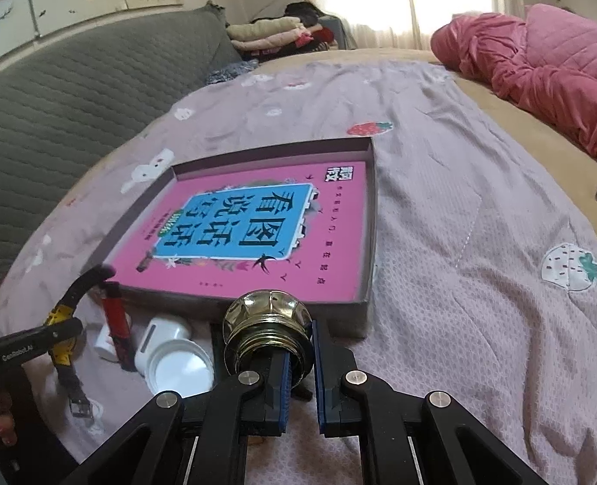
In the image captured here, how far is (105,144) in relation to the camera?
0.731 metres

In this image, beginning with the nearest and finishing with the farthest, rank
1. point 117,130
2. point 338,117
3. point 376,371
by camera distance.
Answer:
1. point 376,371
2. point 338,117
3. point 117,130

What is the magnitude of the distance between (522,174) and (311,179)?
26.6cm

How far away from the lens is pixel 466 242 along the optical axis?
0.199 meters

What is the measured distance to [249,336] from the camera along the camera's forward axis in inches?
3.83

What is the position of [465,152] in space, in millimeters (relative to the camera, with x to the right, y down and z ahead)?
(222, -124, 294)

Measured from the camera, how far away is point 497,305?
147mm

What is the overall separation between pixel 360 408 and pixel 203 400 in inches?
1.84

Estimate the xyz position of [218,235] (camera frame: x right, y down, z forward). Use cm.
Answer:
(-8.0, -0.8, 26.1)

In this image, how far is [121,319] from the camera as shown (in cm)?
18.2

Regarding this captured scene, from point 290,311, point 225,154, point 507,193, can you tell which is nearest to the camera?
point 290,311

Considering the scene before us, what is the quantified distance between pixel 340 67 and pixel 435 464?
38.24 inches

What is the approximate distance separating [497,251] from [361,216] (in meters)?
0.125

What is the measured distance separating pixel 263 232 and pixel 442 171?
0.213m

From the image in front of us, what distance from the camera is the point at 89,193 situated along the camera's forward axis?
1.552ft

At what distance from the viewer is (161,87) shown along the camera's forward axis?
96.5 cm

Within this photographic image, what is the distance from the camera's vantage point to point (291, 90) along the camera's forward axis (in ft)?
2.090

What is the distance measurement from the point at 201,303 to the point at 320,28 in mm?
2565

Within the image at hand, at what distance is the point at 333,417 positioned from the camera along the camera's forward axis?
0.201 ft

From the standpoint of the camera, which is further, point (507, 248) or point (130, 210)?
point (130, 210)

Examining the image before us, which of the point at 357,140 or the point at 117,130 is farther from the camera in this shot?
the point at 117,130

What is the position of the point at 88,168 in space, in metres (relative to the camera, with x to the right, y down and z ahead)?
(-0.705, -0.259, 0.671)

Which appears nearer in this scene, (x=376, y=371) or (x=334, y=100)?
(x=376, y=371)
